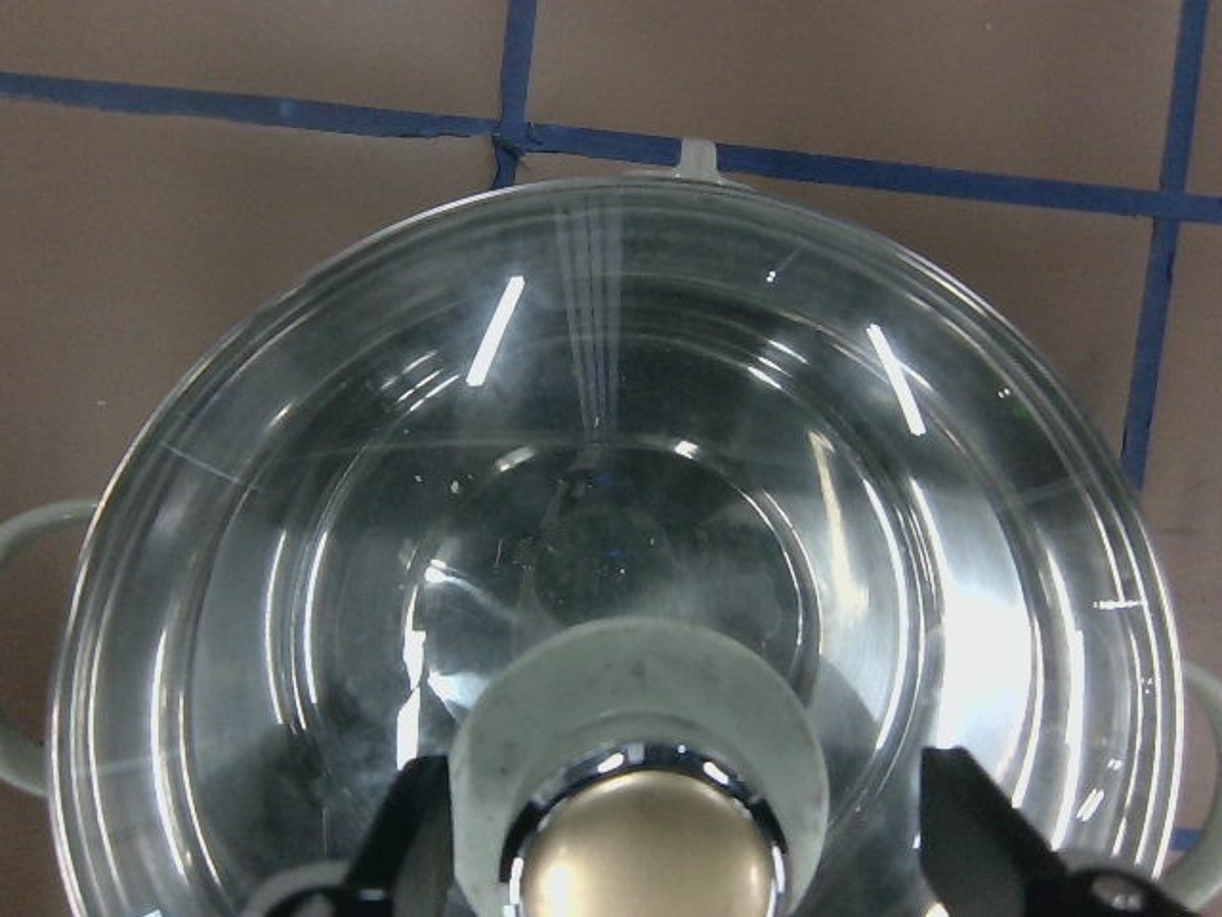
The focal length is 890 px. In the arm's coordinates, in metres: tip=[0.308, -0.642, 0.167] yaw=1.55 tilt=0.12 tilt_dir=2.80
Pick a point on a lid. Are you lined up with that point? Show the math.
Lid: pixel (367, 558)
Where the gripper would land: (680, 778)
Error right in the image: about -0.079 m
Error up in the image: about 0.030 m
Image right, in the arm's axes = (cos(yaw), sin(yaw)) = (cos(1.55), sin(1.55)) = (0.021, 1.000)
Image up, in the arm's axes = (-sin(yaw), cos(yaw)) = (-1.000, 0.021)
Move = error right * image right + error up * image up = -0.079 * (0.021, 1.000) + 0.030 * (-1.000, 0.021) = (-0.032, -0.078) m
New position = tip + move = (0.308, -0.642) + (-0.032, -0.078) = (0.276, -0.720) m
Distance to move = sqrt((-0.032)^2 + (-0.078)^2) = 0.084 m
Lined up (within 0.02 m)? 0.084 >= 0.02, so no
